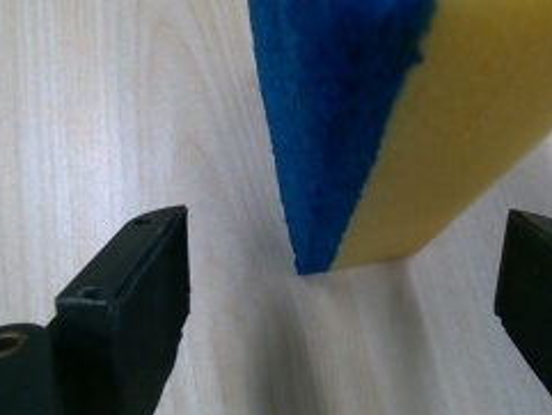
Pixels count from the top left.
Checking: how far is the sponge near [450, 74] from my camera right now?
approx. 1.8 in
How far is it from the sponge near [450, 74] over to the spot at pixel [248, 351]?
approx. 4.1 in
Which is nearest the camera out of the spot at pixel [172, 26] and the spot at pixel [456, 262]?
the spot at pixel [456, 262]
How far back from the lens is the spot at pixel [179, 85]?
approx. 6.1 in
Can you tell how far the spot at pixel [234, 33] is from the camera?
approx. 6.3 in
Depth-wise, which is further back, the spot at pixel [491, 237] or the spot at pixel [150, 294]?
the spot at pixel [491, 237]
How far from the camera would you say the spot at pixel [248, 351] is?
approx. 5.2 in
